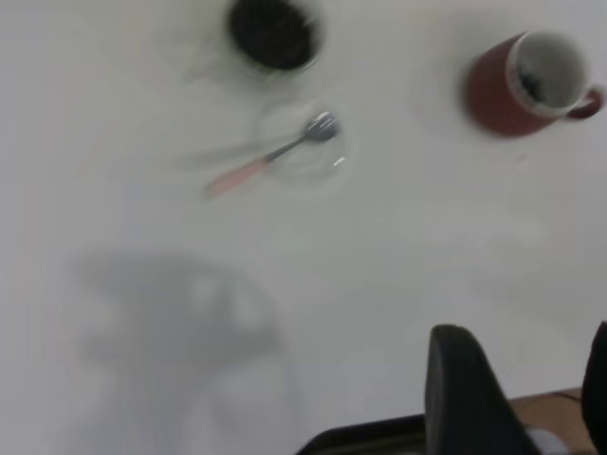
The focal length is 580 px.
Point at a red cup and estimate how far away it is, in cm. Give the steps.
Location: (517, 84)
Opposite edges: (517, 35), (542, 128)
Size in pixels = sqrt((542 - 517)**2 + (128 - 35)**2) = 96 px
True size ~ 8.8 cm
Distance = focal length * true size / size in pixels = 580 * 8.8 / 96 = 53.2 cm
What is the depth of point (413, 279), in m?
0.574
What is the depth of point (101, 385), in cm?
50.8
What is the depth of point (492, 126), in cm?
57.6
